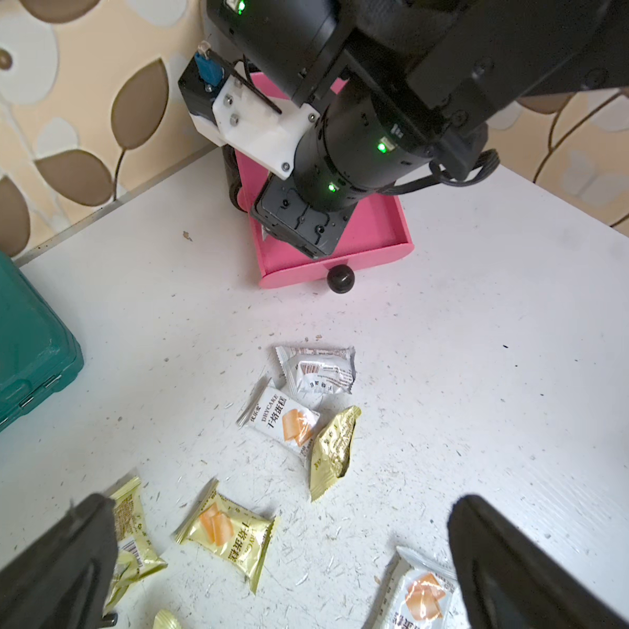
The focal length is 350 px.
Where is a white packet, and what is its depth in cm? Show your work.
Position in the image: (418, 604)
Opposite edges: (386, 586), (454, 607)
Apparent size = sqrt((454 - 386)**2 + (607 - 586)**2) = 71 px
Physical size ~ 5.5 cm
Depth = focal length * physical size / apparent size = 350 * 5.5 / 71 = 27.1 cm
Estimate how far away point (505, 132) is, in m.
0.589
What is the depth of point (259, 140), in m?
0.249
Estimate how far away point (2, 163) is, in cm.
39.7
